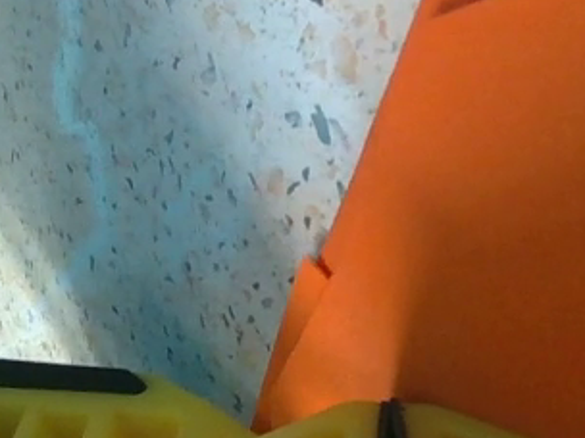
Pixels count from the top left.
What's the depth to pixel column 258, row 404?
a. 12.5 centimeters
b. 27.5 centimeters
a.
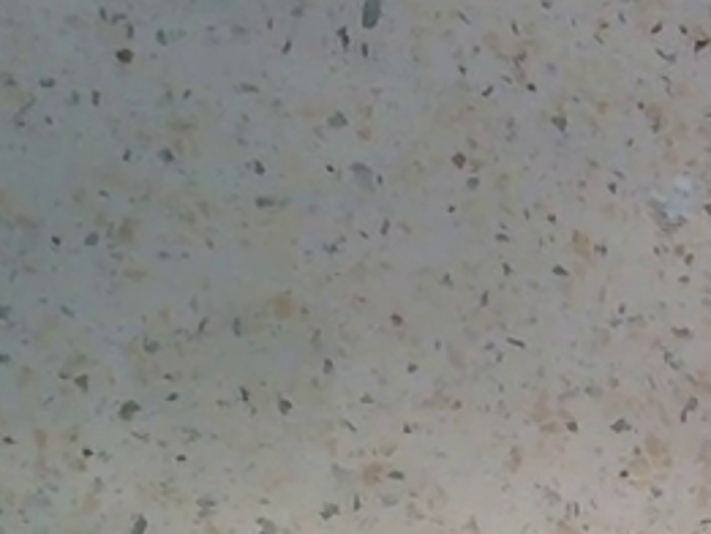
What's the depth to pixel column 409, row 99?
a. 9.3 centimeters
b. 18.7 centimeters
b.
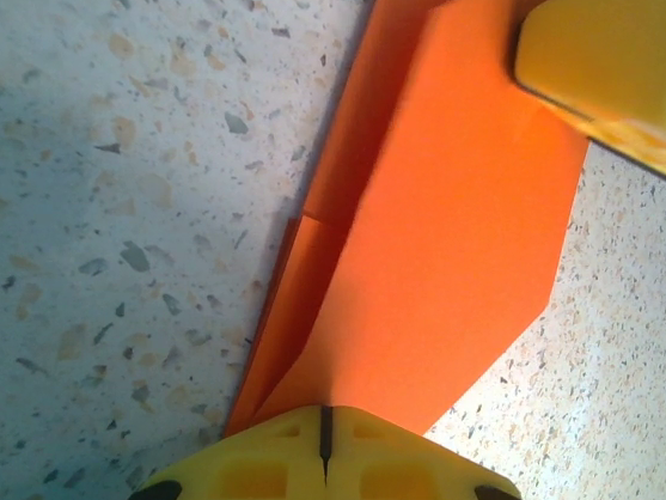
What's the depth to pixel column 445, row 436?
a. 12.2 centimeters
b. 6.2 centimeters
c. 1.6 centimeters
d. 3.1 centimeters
a.
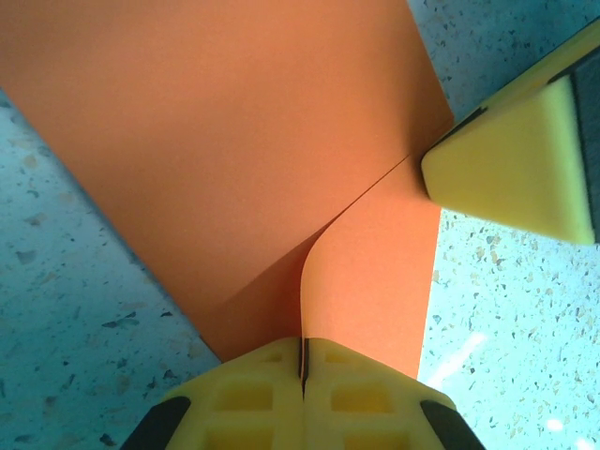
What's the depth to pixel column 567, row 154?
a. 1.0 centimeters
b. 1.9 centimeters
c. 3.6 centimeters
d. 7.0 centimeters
d.
